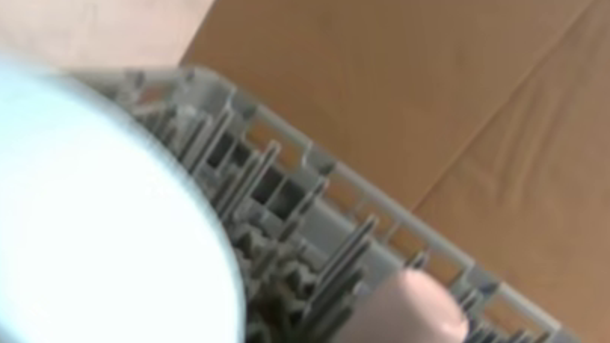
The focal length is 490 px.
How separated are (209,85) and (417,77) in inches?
12.88

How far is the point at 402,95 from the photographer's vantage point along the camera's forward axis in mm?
705

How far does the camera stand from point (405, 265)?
0.453 m

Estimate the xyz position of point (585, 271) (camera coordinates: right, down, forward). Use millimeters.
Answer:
(384, 139, 723)

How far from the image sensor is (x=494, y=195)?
719 mm

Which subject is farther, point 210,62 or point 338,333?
point 210,62

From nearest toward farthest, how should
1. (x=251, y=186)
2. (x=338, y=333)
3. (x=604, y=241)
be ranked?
(x=338, y=333), (x=251, y=186), (x=604, y=241)

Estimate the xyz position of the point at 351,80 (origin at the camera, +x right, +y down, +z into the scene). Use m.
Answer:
(0.063, -0.128, 0.712)

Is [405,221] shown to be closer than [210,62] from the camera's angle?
Yes

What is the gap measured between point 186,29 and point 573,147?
544mm

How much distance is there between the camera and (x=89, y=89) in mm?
314

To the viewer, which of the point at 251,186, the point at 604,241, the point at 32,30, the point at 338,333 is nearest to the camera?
the point at 338,333

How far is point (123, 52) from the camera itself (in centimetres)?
55.5

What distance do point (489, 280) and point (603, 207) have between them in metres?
0.303

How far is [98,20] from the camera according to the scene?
46.9cm

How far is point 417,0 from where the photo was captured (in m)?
0.670

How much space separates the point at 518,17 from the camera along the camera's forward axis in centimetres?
65.5

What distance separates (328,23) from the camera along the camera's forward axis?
0.697 metres

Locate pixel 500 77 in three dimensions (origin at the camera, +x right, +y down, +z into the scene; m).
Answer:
(0.253, -0.123, 0.678)

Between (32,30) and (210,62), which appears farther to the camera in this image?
(210,62)

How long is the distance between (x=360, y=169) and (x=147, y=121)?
1.283ft

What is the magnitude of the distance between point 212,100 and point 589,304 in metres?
0.606

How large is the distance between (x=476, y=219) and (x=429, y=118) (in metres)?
0.162
